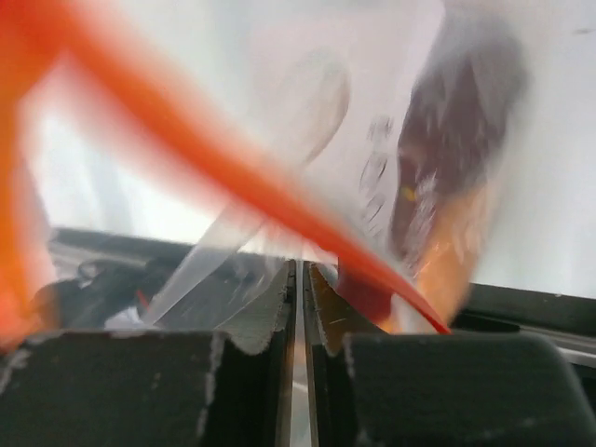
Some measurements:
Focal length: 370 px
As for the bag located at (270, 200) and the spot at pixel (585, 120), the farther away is the bag located at (270, 200).
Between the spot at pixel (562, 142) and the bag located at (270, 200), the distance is 0.217 meters.
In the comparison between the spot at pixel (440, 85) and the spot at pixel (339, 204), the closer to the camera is the spot at pixel (440, 85).
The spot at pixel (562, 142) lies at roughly 0.230 meters from the camera.
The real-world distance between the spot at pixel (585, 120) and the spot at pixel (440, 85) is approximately 0.092 meters.
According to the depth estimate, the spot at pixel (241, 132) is 0.311 meters from the camera.
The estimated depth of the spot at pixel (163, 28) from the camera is 0.309 meters.
